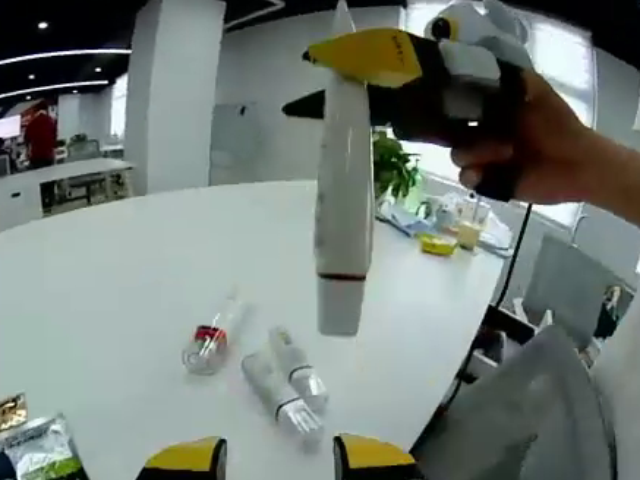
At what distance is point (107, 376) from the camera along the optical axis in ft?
0.885

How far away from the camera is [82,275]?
465 millimetres

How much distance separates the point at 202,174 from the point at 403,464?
3211 millimetres

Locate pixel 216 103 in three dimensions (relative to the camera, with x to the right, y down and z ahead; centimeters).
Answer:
(-128.0, -186.4, 365.6)

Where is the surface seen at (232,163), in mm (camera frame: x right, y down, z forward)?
(-1039, -970, 3620)

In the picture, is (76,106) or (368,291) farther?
(76,106)

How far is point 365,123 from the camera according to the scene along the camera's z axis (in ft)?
0.471

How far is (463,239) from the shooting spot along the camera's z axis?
3.320 feet

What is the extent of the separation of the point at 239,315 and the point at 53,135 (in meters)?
4.226

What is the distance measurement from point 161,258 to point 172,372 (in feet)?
1.116

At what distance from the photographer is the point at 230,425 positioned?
25.5cm

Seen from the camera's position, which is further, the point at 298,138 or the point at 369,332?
the point at 298,138

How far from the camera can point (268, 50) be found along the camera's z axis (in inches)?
122.53

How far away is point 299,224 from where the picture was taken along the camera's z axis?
0.928 m

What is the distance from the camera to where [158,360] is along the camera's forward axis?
0.316m

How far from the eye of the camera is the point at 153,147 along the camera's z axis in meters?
2.420

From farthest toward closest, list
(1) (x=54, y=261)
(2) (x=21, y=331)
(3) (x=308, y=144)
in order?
(3) (x=308, y=144), (1) (x=54, y=261), (2) (x=21, y=331)

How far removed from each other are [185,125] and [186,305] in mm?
2694

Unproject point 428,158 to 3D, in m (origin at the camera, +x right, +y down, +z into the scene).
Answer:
(0.927, -0.714, 2.478)

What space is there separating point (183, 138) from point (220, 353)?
2.817m

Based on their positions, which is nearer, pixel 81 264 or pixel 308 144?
pixel 81 264

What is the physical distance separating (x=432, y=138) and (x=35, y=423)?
449mm

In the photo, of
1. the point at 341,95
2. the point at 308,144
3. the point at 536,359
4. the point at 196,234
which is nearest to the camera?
the point at 341,95
